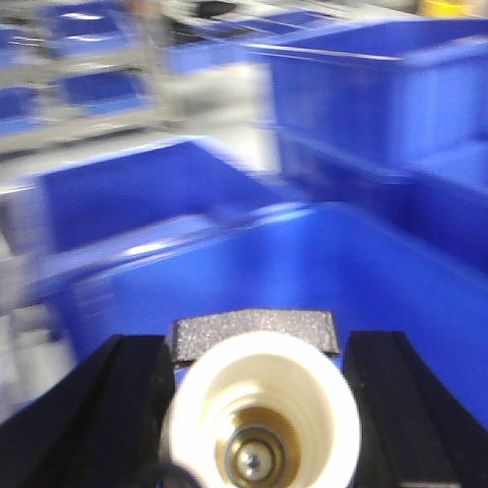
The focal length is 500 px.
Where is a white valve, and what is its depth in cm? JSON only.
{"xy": [263, 416], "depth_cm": 11.4}
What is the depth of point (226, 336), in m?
0.130
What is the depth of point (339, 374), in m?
0.105
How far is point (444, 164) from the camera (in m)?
0.707
